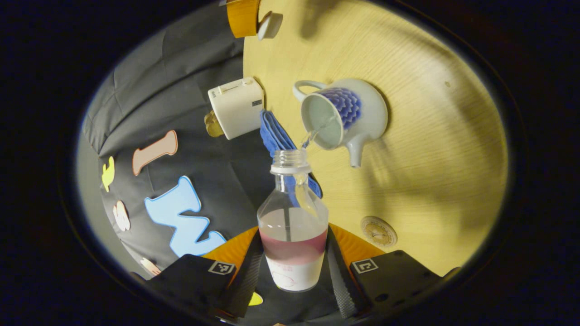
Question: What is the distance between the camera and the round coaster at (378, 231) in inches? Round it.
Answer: ~10 inches

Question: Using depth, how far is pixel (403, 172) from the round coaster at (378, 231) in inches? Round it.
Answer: ~7 inches

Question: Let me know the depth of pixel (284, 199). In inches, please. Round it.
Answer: ~4 inches

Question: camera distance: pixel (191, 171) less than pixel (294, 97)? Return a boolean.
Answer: false

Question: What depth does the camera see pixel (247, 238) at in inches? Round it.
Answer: ~4 inches

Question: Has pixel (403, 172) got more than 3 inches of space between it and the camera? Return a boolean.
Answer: true

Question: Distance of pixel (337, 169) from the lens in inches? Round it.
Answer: ~12 inches

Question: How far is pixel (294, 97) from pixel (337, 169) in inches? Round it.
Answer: ~8 inches

